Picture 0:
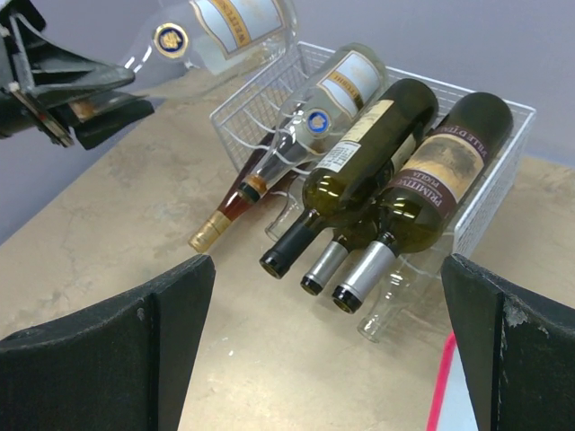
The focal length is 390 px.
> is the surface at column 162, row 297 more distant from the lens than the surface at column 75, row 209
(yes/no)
no
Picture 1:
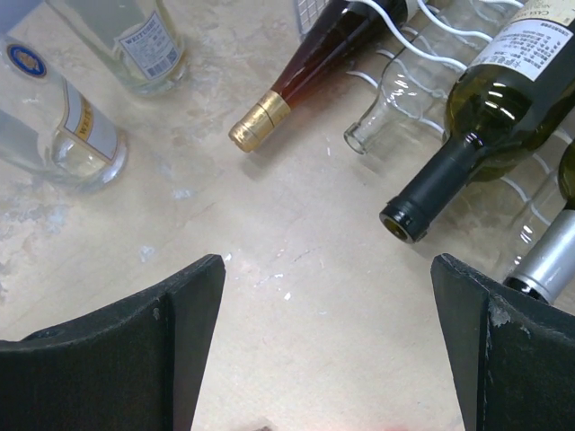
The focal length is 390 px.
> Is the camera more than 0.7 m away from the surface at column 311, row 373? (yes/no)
no
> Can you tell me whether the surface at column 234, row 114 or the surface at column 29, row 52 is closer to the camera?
the surface at column 29, row 52
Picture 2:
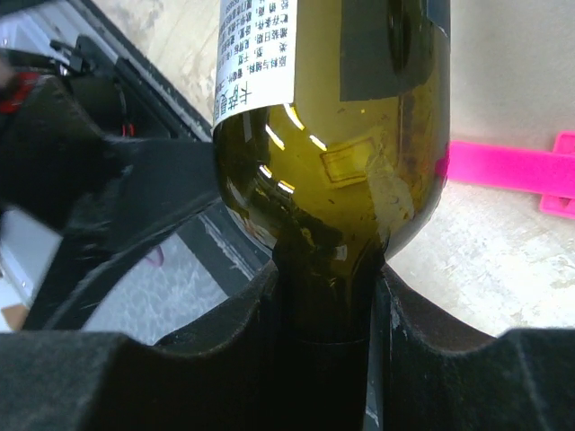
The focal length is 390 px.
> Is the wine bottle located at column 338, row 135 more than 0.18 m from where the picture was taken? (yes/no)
no
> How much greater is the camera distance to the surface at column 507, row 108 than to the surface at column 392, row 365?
about 0.148 m
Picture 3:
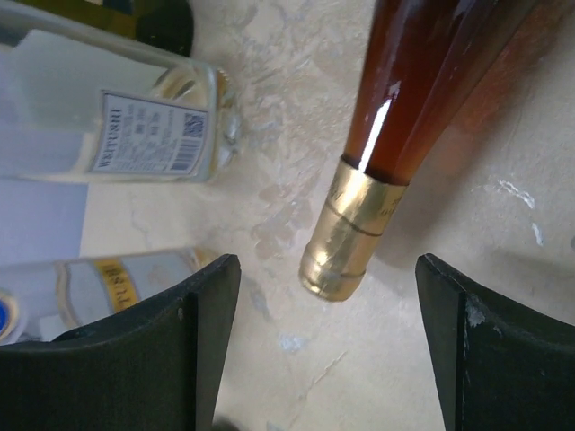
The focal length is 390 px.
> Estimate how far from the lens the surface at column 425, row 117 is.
about 0.134 m
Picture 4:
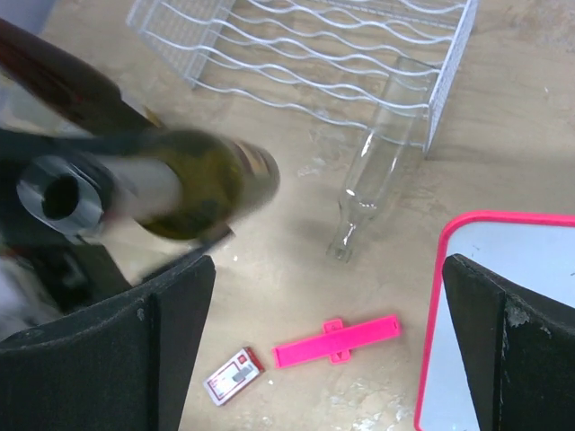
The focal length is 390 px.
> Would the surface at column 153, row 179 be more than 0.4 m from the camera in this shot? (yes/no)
no
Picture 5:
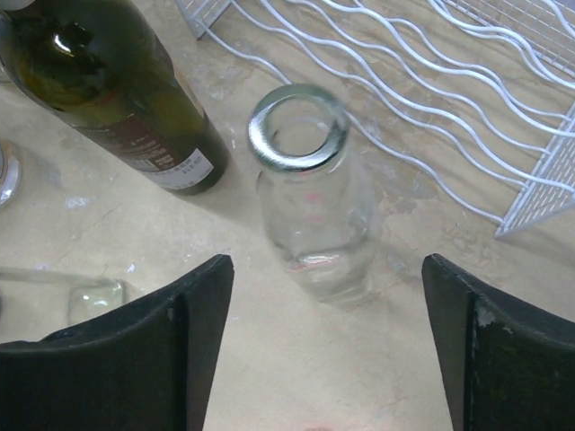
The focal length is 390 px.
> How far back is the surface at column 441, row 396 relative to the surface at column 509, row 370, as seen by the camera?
about 0.251 m
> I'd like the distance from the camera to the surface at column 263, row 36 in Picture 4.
about 0.601 m
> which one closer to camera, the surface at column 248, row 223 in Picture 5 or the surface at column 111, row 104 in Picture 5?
the surface at column 111, row 104 in Picture 5
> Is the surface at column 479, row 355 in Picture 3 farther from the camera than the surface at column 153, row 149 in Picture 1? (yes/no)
no
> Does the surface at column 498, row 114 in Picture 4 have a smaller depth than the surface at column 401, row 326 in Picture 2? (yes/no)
no
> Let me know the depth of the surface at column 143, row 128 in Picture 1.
about 0.456 m
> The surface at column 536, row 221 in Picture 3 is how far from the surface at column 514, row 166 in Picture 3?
about 0.024 m
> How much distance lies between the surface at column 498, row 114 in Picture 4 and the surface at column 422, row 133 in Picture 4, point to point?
about 0.101 m
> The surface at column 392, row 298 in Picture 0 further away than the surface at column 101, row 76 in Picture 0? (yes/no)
yes
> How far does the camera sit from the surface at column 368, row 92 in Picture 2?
about 0.096 m
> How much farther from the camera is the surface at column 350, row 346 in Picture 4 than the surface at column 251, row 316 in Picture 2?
0.364 m
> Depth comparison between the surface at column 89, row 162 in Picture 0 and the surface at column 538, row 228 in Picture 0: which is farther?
the surface at column 89, row 162 in Picture 0
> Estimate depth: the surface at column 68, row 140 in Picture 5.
about 0.413 m
